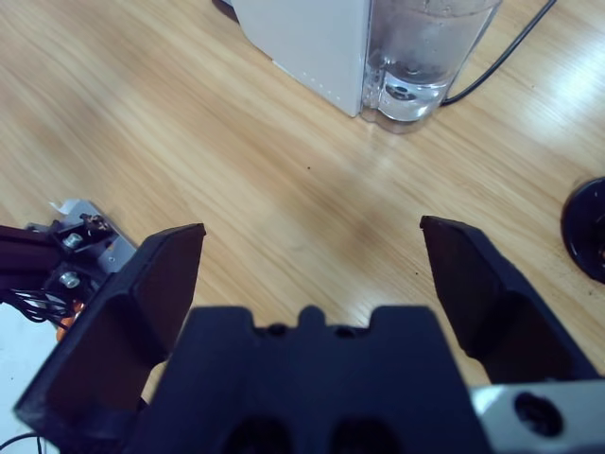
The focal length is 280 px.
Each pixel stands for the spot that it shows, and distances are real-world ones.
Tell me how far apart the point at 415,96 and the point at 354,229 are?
13.4 centimetres

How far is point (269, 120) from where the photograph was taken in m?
0.328

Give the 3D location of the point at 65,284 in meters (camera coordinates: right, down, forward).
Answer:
(-0.249, 0.045, 0.281)

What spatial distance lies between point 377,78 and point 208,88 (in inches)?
8.34

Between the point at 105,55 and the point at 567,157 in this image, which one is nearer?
the point at 567,157

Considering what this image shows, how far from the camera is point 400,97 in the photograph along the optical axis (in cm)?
25.4

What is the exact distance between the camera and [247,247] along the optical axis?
307 mm

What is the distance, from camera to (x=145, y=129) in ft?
1.129

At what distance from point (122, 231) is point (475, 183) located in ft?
1.295

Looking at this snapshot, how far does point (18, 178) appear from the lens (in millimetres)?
356

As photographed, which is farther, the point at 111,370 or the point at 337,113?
the point at 337,113

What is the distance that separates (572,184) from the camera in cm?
28.0

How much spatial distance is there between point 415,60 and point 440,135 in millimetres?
117

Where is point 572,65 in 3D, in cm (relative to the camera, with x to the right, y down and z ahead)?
(29.0, -19.3, 29.8)

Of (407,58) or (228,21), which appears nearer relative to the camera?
(407,58)

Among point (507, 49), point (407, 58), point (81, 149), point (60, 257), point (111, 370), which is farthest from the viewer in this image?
point (81, 149)

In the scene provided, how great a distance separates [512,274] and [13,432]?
513mm

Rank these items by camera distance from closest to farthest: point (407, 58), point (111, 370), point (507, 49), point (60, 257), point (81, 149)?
point (111, 370), point (407, 58), point (60, 257), point (507, 49), point (81, 149)

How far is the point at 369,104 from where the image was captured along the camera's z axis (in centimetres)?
29.1

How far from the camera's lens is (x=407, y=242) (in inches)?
11.38

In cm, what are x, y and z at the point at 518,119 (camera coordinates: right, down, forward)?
(22.2, -12.8, 29.6)

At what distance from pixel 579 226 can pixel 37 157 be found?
2.071 feet

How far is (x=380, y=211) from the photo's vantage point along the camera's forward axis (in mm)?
297
